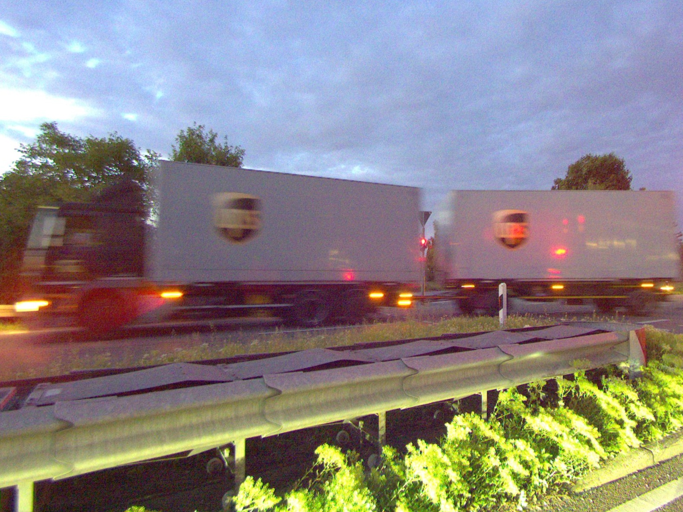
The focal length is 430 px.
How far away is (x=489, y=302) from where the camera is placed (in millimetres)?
13896

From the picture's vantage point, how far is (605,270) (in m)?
13.2

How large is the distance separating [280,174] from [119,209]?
3823 mm

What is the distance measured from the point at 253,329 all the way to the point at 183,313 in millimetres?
1698

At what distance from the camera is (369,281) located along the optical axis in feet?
39.6

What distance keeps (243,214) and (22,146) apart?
10.2 meters

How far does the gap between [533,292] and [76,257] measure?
13820 millimetres

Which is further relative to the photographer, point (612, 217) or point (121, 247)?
point (612, 217)

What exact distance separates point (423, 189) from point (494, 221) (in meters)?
2.65

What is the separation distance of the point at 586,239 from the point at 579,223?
55 centimetres

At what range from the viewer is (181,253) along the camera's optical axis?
33.9ft

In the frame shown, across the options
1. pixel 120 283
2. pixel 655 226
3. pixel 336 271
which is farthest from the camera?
pixel 655 226

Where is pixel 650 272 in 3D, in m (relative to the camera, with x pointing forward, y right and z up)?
(13.11, 9.99, -0.52)

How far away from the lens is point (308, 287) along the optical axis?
11949mm

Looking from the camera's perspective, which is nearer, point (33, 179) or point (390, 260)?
point (390, 260)

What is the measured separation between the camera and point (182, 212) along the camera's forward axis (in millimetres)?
10464

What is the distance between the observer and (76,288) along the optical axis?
9576 mm

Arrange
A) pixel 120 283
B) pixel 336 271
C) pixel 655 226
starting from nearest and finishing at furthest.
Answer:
pixel 120 283 → pixel 336 271 → pixel 655 226

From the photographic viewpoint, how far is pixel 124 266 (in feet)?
32.6

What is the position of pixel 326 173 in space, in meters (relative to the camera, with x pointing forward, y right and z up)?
(11.51, -0.40, 2.14)

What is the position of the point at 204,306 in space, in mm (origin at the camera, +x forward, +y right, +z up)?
(10521, -3279, -1185)

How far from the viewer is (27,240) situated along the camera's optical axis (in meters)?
16.4

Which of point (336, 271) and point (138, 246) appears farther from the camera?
point (336, 271)
